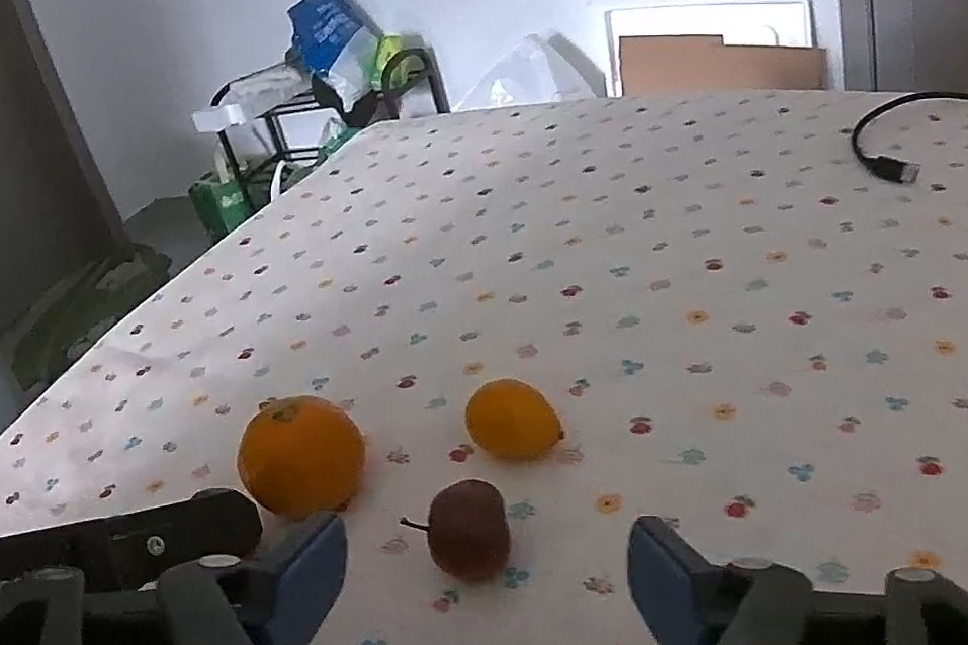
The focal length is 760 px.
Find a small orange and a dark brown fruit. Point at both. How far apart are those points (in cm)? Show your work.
Small orange: at (511, 421), depth: about 22.3 cm
Dark brown fruit: at (465, 517), depth: about 19.0 cm
Difference across the image: about 2.5 cm
Depth difference = 22.3 - 19.0 = 3.3 cm
Distance = sqrt(difference across the image^2 + depth difference^2) = sqrt(2.5^2 + 3.3^2) = 4.1 cm
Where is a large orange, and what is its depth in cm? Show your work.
Position in the image: (302, 453)
Opposite edges: (238, 472), (363, 441)
Span in the image = sqrt((363 - 238)^2 + (472 - 441)^2) = 129 px
Physical span: about 3.9 cm
Distance from the camera = focal length * physical span / span in the image = 760 * 3.9 / 129 = 23.0 cm
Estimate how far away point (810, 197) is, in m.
0.310
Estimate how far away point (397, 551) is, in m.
0.211
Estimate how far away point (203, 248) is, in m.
2.292
